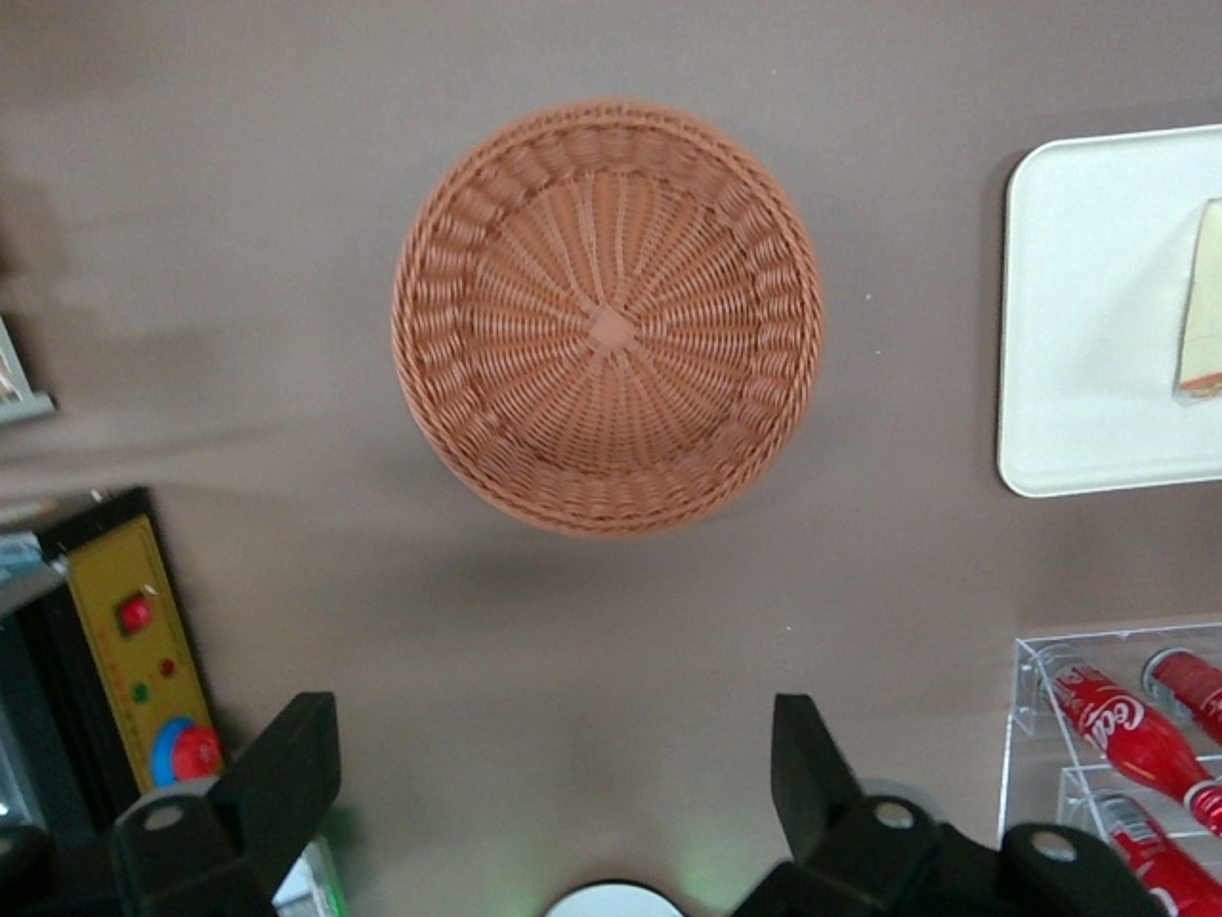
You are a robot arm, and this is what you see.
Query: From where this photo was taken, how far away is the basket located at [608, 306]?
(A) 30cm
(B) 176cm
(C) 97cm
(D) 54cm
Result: D
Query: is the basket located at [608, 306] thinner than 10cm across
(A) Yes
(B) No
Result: B
